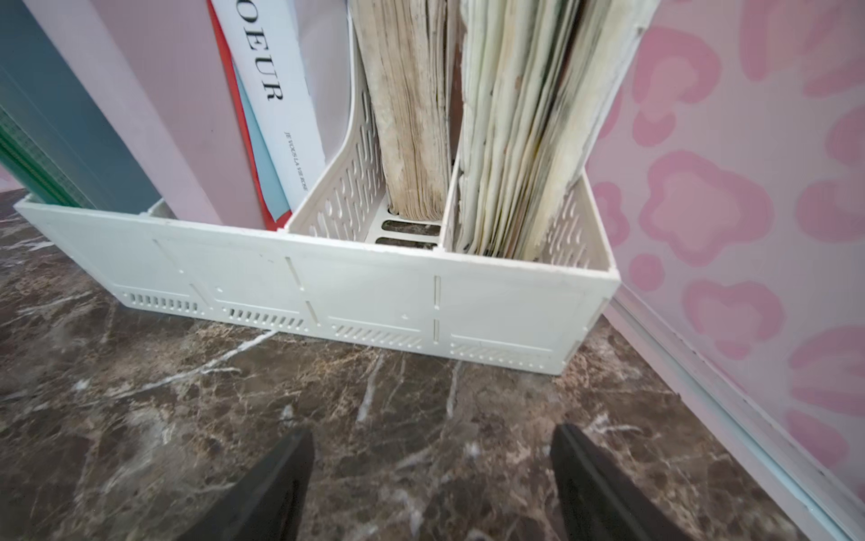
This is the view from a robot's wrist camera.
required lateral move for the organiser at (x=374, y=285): left
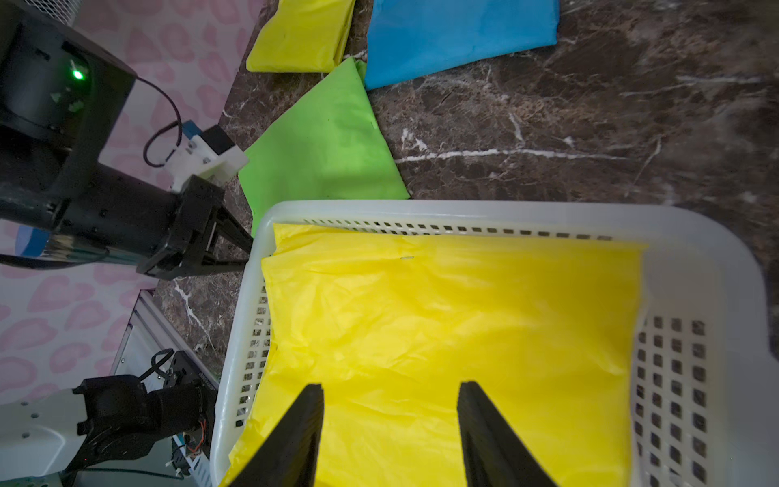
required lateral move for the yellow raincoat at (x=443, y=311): right
